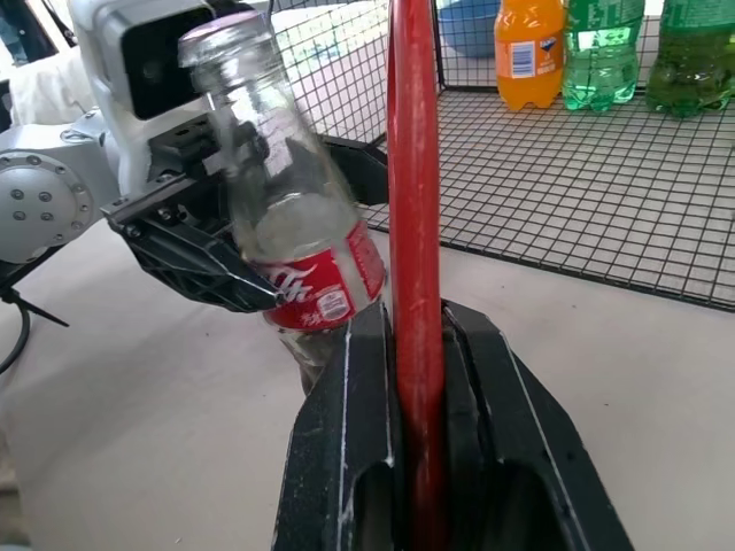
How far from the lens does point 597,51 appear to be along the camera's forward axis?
0.362 metres

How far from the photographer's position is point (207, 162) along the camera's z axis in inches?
7.57

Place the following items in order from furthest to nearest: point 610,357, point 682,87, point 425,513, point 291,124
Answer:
1. point 682,87
2. point 610,357
3. point 291,124
4. point 425,513

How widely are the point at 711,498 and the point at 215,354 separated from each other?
258 millimetres

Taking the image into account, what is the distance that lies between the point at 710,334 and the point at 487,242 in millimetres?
131

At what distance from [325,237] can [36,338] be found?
319mm

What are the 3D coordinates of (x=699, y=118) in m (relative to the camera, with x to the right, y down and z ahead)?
(0.269, -0.124, 0.357)

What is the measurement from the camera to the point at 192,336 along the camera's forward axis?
31.0cm

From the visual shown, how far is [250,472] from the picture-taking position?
223 millimetres

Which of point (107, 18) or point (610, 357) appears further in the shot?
point (610, 357)

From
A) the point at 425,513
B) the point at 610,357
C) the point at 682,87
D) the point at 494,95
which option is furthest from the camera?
the point at 494,95

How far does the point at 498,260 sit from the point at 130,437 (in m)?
0.244

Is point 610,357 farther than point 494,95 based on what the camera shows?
No

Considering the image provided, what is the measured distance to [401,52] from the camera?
64 millimetres

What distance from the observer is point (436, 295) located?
0.212 ft

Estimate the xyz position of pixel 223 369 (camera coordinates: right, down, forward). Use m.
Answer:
(-0.085, 0.058, 0.280)

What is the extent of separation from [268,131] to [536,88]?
1.149ft

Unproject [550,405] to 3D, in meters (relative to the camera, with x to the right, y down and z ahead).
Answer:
(0.026, 0.018, 0.063)

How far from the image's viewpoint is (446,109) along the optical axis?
48.2cm

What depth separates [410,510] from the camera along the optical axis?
63 millimetres

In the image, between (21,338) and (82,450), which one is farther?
(21,338)

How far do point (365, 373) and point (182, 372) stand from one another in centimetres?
25.1

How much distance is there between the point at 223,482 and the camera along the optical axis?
22.2 cm
